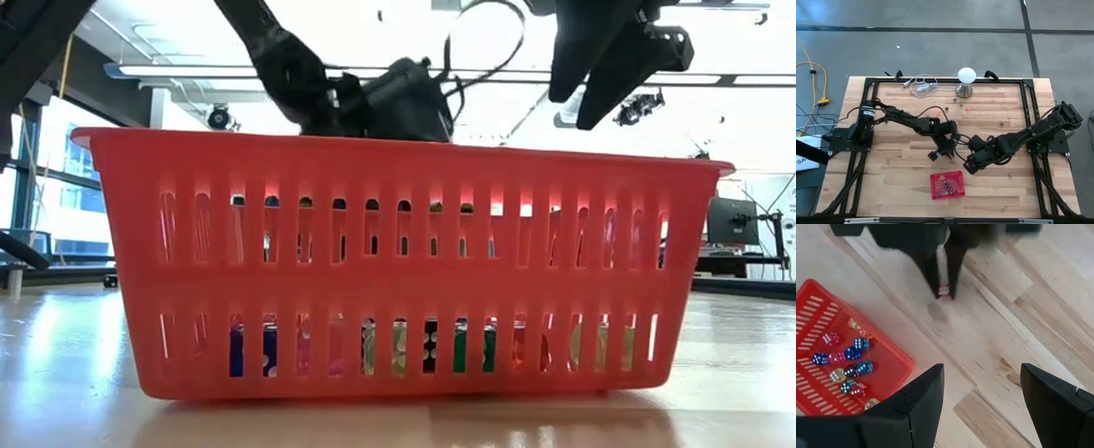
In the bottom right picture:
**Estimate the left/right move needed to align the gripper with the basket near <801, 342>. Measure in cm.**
Left 21.9 centimeters

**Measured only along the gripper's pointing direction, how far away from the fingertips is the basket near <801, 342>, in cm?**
Roughly 13.6 centimeters

